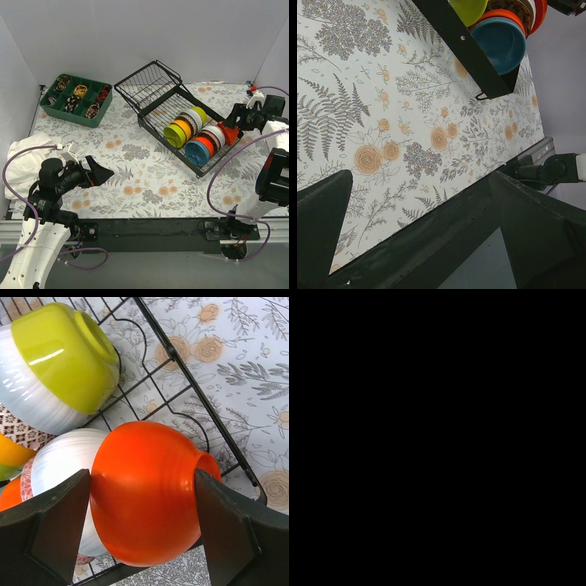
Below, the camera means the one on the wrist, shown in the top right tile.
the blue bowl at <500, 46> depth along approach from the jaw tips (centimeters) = 35.4
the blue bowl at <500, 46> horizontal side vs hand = right
